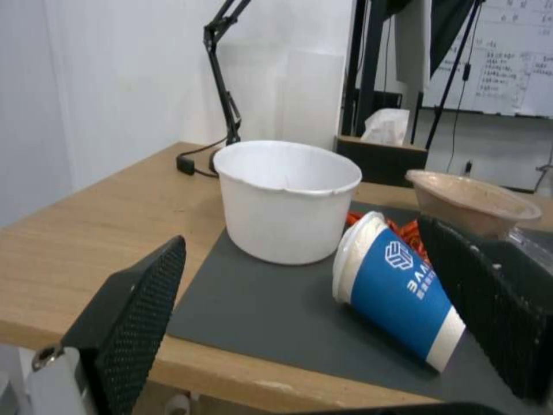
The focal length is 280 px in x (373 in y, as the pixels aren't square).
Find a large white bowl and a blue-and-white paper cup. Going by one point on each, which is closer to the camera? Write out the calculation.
Large white bowl: at (273, 209), depth ≈ 35.2 cm
Blue-and-white paper cup: at (383, 278), depth ≈ 26.7 cm
Comparison: 26.7 < 35.2
Closer: blue-and-white paper cup
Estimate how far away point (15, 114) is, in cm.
79.8
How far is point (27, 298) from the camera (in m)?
0.314
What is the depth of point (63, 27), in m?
0.857
